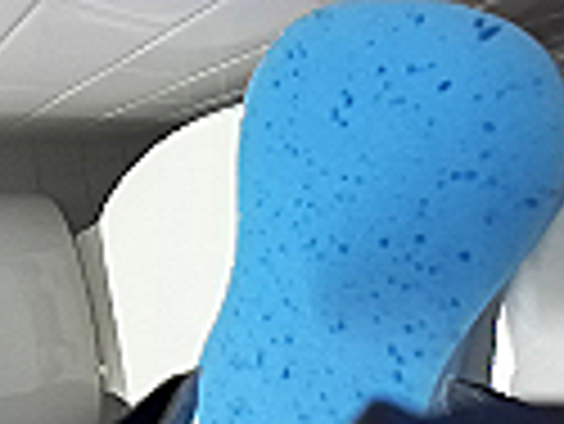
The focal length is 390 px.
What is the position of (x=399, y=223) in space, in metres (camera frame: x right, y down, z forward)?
(0.036, 0.004, 0.126)

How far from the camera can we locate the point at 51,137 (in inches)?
21.46

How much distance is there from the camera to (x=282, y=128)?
0.149 m

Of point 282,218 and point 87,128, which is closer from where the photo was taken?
point 282,218

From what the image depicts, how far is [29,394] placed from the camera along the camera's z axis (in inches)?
17.32

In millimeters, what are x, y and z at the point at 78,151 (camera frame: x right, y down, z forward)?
(-342, -103, 641)

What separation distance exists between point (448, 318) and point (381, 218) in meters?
0.036

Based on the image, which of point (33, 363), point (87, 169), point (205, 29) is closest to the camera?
point (205, 29)

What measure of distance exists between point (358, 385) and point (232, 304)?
2.55 inches

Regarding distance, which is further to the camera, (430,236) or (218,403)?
(218,403)

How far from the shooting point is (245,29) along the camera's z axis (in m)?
0.265

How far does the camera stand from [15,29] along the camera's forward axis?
222 mm

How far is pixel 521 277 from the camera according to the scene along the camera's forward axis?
0.162 metres

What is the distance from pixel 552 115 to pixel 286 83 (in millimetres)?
82

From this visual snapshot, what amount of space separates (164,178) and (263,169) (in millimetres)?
175

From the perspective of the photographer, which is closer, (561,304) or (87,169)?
(561,304)

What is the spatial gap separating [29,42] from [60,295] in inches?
13.14

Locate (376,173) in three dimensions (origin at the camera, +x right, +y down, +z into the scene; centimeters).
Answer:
(3.0, -1.2, 12.9)

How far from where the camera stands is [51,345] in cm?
45.9

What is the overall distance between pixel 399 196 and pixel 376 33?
0.165 ft

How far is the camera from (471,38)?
109 mm

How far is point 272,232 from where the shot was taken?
15.8 centimetres

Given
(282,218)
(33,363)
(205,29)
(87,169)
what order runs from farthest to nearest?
(87,169)
(33,363)
(205,29)
(282,218)
